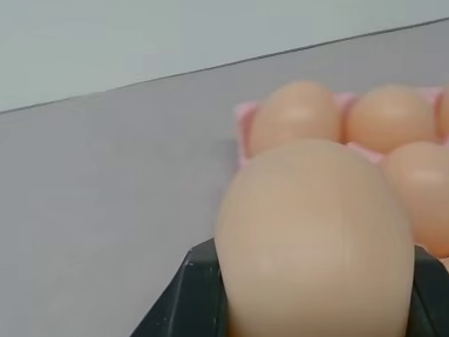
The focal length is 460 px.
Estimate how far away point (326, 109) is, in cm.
18.9
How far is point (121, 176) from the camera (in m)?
0.21
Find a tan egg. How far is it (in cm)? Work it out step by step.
Location: (311, 235)
Endpoints: (225, 289), (413, 263)
Apparent size = sqrt((413 - 225)^2 + (289 - 263)^2) = 190 px
True size: about 3.0 cm
Depth = focal length * true size / apparent size = 460 * 3.0 / 190 = 7.3 cm
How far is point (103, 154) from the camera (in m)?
0.22
